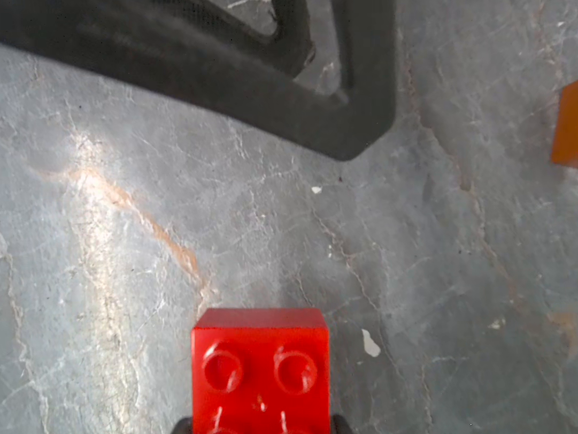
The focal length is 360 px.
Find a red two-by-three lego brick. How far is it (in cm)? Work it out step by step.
Pixel: (260, 352)
Opposite edges: (193, 430), (330, 428)
Size in the image = √((330 - 193)² + (430 - 428)²) = 137 px
Physical size ≈ 3.1 cm
Depth = focal length × physical size / size in the image = 360 × 3.1 / 137 = 8.1 cm
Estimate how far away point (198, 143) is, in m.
0.153
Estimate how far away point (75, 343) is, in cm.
14.9
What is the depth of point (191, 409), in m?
0.149
